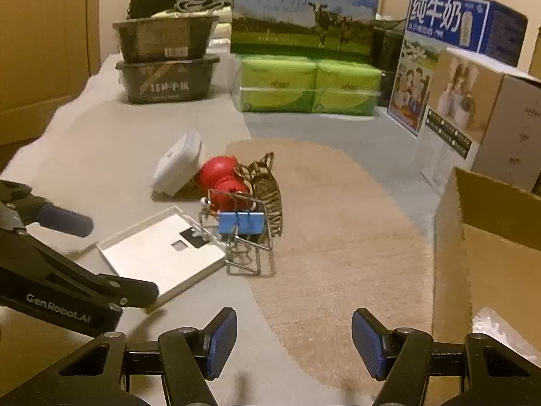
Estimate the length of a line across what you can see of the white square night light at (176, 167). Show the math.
True span ≈ 7.1 cm
Endpoints: (151, 193), (202, 142)
Span in pixels = sqrt((202 - 151)^2 + (193 - 142)^2) = 72 px
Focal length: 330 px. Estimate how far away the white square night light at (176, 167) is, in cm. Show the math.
Depth = focal length * true span / span in pixels = 330 * 7.1 / 72 = 32.5 cm
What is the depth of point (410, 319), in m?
0.24
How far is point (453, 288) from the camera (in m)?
0.21
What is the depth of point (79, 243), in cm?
26.0
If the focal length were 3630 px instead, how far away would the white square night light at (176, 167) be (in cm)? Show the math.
Depth = focal length * true span / span in pixels = 3630 * 7.1 / 72 = 358.0 cm
